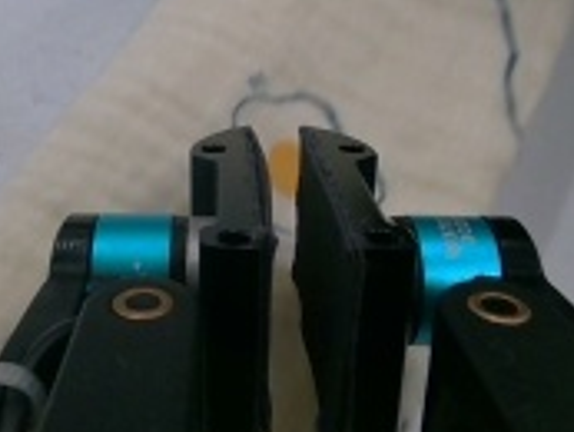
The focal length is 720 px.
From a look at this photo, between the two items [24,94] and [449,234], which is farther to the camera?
[24,94]

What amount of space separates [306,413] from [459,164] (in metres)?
0.059

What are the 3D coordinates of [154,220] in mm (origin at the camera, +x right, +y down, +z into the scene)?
(-16, 1, 84)

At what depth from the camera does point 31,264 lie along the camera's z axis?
0.349 ft

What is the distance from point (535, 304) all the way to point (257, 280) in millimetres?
28

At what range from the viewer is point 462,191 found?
135mm

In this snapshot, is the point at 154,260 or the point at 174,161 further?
the point at 174,161

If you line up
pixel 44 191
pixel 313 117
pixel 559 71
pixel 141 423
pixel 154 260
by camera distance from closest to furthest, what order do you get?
pixel 141 423 < pixel 154 260 < pixel 44 191 < pixel 313 117 < pixel 559 71

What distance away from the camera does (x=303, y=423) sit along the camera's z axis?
0.333 ft

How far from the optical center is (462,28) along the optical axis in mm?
152

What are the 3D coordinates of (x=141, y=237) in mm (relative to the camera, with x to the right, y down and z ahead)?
(-17, 2, 81)

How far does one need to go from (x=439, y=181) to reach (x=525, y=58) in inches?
1.50

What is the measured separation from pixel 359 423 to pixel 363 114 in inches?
2.76

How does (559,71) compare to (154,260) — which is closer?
(154,260)

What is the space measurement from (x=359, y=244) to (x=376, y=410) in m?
0.019

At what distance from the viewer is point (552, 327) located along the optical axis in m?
0.071

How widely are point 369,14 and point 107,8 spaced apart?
0.183 ft

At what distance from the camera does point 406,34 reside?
150 mm

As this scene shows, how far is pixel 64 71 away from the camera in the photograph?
0.461ft

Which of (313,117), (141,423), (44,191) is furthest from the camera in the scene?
(313,117)

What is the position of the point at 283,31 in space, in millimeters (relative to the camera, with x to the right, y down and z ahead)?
(-1, -37, 145)

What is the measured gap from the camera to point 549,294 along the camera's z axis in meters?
0.081

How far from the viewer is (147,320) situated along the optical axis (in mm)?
68
